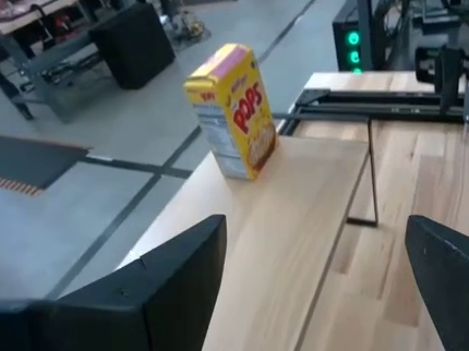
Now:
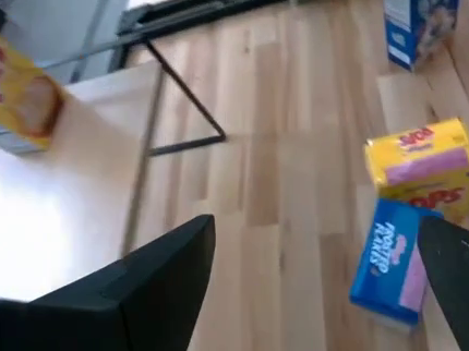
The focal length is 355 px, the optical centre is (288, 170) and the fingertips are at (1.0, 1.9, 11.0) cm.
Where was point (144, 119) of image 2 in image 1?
[349, 187]
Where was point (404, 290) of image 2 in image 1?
out of view
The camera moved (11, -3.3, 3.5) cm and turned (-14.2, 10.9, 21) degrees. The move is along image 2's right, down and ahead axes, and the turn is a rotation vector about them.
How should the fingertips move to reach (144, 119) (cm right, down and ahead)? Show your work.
Match in image 1: (349, 187)
Lens distortion: small
With the camera's turn undone = (349, 187) rotated by (14.2, -10.9, -21) degrees = (269, 89)
Parallax in x = 269 - 144 = 125 px
Pixels from centre = 269 - 288 = -19 px
Depth = (focal length * move right - pixels from centre * move ahead) / parallax = (355 * 11 - (-19) * 3.5) / 125 = (3905 - (-66.5)) / 125 = 3971.5 / 125 = 31.8 cm
Right of the camera = (x - centre x) * depth / focal length = (144 - 288) * 31.8 / 355 = -12.9 cm
Down from the camera = (y - centre y) * depth / focal length = (119 - 170) * 31.8 / 355 = -4.6 cm
Offset = (right, down, depth) - fingertips = (-12.9, -4.6, 31.8) - (1.0, 1.9, 11.0) = (-13.9, -6.5, 20.8) cm
Between the fingers? no
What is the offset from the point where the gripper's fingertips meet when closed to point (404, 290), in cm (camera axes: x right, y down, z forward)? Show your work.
Match in image 1: out of view, so can't triangulate
Depth by eye: about 20.8 cm
Right of the camera = (x - centre x) * depth / focal length = (404 - 288) * 20.8 / 355 = 6.8 cm
Down from the camera = (y - centre y) * depth / focal length = (290 - 170) * 20.8 / 355 = 7.0 cm
Offset = (right, down, depth) - fingertips = (6.8, 7.0, 20.8) - (1.0, 1.9, 11.0) = (5.8, 5.1, 9.8) cm
Between the fingers? no
